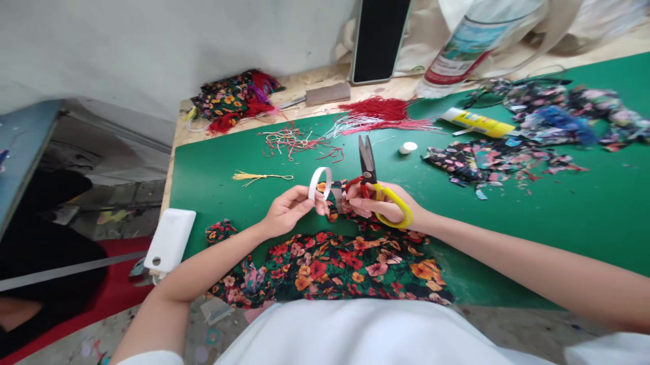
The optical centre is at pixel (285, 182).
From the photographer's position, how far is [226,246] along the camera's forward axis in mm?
261

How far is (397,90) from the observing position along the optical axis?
0.327m

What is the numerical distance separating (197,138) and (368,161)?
1.403 ft

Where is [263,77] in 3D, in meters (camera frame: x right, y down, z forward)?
(-0.055, -0.343, 0.397)

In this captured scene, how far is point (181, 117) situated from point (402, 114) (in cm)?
54.4

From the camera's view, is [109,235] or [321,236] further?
[109,235]

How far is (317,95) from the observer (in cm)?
35.9

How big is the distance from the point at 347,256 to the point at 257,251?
0.154 m

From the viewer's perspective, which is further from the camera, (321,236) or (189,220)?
(189,220)

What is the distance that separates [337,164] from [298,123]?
0.150 meters

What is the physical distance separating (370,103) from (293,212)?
319 millimetres

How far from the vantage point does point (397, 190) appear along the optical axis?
0.701 ft

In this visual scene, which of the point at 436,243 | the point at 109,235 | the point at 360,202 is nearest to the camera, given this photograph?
the point at 360,202

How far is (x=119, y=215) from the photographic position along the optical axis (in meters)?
1.509

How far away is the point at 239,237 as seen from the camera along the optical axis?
0.261 meters

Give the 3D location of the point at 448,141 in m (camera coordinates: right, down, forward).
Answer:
(0.275, -0.092, 0.274)

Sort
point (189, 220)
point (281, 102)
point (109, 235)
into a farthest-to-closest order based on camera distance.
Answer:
point (109, 235) → point (281, 102) → point (189, 220)

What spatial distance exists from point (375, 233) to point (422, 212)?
7.8cm

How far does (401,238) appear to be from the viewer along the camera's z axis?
0.244 m

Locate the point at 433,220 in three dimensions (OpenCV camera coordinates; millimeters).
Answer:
(189, 65, 207)

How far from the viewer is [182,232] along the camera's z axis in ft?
1.066

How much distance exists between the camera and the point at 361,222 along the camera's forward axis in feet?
0.860
